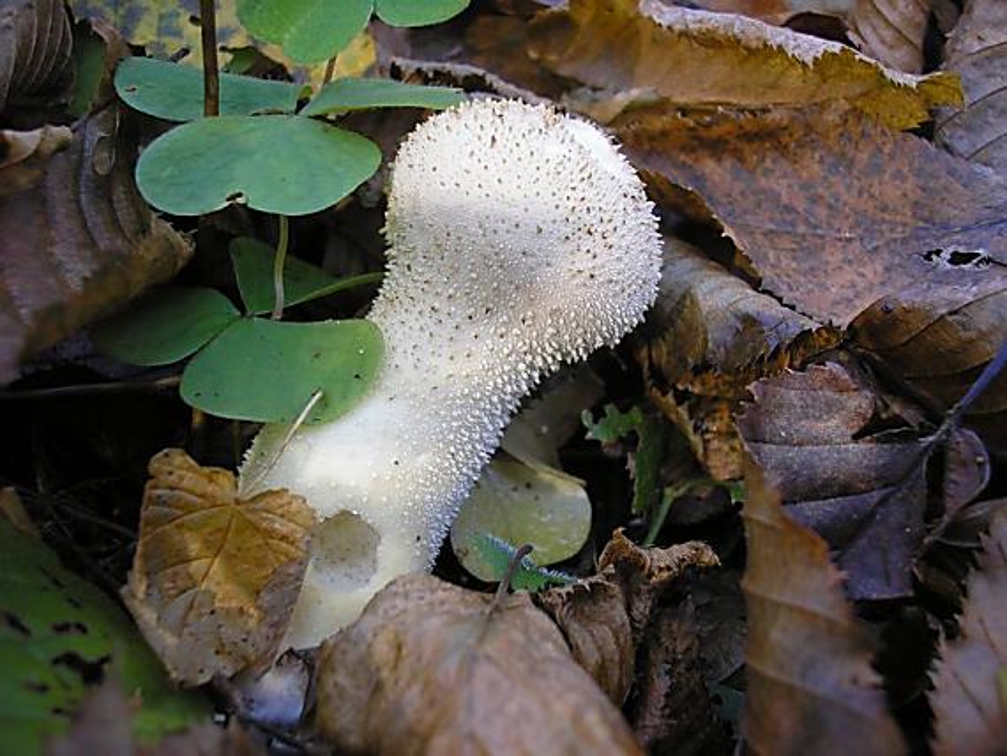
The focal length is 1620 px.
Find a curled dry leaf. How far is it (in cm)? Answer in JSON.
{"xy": [843, 476], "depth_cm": 18.4}
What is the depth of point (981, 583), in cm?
16.9
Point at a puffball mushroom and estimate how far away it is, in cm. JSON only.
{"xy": [465, 334], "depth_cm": 19.5}
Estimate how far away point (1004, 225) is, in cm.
22.0
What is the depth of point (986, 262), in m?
0.213
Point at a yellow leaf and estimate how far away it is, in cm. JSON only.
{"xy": [214, 569], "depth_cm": 17.8}
